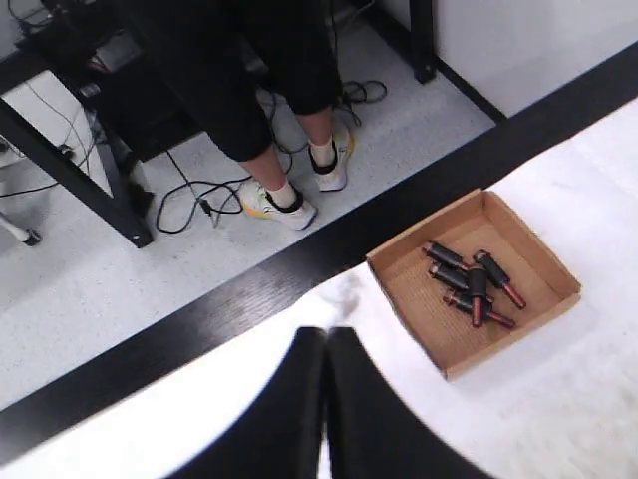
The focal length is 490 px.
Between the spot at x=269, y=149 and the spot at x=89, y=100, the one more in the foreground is the spot at x=269, y=149.
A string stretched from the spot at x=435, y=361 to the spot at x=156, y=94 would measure 4 ft.
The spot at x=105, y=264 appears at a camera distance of 5 ft.
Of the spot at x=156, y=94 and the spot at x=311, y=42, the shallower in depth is the spot at x=311, y=42.
